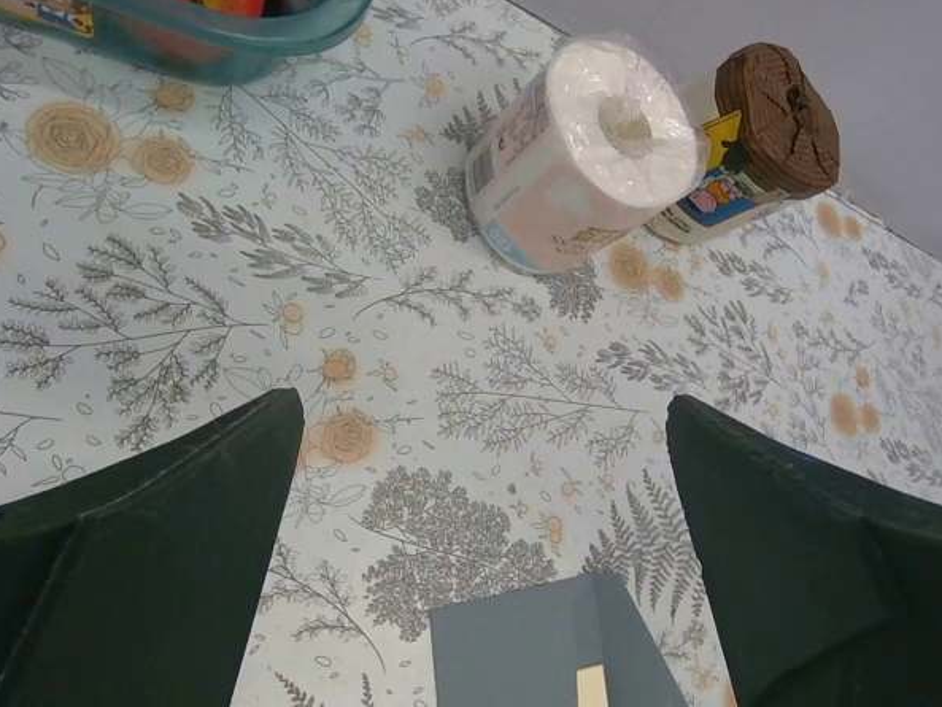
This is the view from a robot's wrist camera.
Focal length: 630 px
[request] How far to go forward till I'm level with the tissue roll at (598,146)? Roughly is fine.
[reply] 8 in
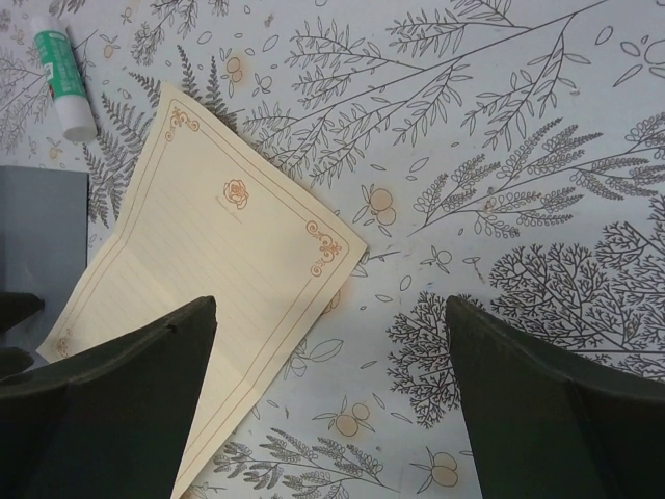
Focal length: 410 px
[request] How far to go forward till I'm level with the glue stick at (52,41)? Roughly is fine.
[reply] 7 in
